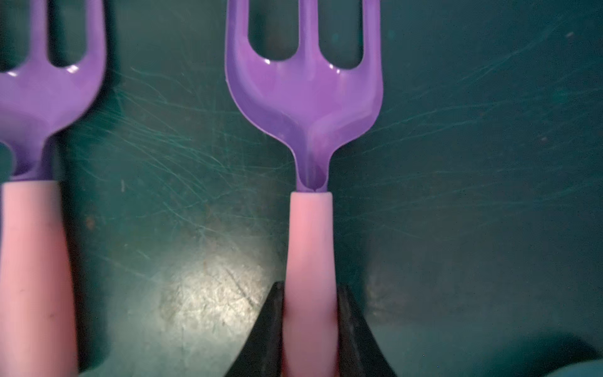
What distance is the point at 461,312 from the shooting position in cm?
11.2

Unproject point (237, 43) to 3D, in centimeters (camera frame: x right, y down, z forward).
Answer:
(-3.2, -6.7, 11.0)

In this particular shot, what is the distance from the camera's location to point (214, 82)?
0.366ft

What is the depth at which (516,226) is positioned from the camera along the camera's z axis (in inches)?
4.41

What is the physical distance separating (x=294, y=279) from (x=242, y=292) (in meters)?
0.047

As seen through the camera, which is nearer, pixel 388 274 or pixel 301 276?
pixel 301 276

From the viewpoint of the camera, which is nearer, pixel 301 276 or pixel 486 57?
pixel 301 276

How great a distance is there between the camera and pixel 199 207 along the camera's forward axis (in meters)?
0.113

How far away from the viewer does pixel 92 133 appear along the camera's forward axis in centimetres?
11.2

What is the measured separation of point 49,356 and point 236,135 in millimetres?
129

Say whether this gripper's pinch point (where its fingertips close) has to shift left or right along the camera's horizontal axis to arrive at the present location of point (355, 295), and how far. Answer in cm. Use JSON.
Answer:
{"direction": "right", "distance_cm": 3.0}

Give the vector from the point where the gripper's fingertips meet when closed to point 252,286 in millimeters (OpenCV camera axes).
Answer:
(-26, 1, 18)

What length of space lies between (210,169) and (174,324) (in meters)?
0.080

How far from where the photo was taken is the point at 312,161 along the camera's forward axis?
0.101 m

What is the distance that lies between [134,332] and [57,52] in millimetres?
144

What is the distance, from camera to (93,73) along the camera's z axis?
10.6 cm

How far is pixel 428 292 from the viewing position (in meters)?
0.112

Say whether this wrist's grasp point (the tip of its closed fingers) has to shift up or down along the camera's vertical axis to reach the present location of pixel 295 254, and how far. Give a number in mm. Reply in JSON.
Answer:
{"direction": "up", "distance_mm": 23}

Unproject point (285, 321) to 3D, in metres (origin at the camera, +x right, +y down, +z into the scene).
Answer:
(-0.005, 0.047, 0.077)

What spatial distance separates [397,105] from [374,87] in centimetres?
1.5

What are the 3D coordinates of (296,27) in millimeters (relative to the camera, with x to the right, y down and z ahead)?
(-2, -75, 109)

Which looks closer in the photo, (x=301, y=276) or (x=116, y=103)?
(x=301, y=276)

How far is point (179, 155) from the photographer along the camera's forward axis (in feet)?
0.369

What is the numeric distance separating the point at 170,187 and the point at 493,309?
18.2 cm

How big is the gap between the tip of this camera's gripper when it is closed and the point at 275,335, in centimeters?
2.4
